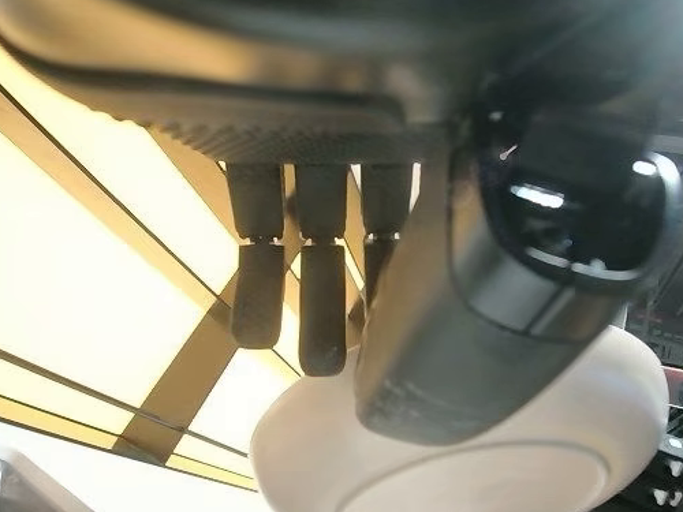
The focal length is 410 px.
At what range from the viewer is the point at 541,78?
50mm

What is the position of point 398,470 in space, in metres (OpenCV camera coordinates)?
(0.017, 0.067, 0.125)

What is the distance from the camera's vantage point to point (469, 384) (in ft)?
0.24

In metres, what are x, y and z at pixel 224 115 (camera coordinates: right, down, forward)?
(-0.017, -0.020, 0.063)

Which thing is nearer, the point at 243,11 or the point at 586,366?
the point at 243,11

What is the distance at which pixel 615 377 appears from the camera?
117 mm

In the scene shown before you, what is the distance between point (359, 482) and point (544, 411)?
62mm

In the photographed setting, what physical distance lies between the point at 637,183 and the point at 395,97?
32mm

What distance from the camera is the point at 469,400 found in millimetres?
76

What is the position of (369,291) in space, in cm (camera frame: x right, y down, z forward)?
(0.7, 1.0, 11.4)

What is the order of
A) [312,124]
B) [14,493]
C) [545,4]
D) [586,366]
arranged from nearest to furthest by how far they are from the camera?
[545,4] < [312,124] < [586,366] < [14,493]

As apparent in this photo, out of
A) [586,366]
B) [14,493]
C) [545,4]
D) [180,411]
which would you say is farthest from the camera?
[180,411]

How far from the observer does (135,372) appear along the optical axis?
74.0 centimetres

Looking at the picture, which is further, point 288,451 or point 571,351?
point 288,451

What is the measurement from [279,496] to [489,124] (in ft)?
0.43

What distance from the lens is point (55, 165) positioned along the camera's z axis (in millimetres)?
562

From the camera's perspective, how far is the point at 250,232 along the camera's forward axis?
126 mm

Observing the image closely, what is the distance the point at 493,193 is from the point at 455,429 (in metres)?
0.06

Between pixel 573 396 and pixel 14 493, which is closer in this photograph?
pixel 573 396

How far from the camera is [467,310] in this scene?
0.06 metres

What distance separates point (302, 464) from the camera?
127mm

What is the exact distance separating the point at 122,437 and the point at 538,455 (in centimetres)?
79.7
